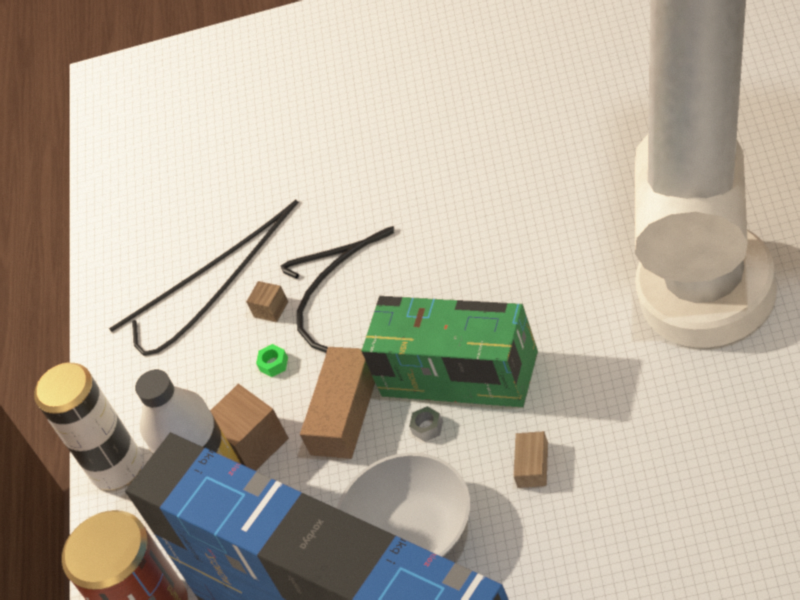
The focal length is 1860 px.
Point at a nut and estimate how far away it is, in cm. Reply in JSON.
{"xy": [273, 366], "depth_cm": 172.4}
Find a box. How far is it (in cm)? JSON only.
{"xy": [338, 404], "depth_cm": 165.0}
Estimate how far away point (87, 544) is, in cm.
153.0
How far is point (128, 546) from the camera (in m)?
1.519
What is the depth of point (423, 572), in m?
1.325
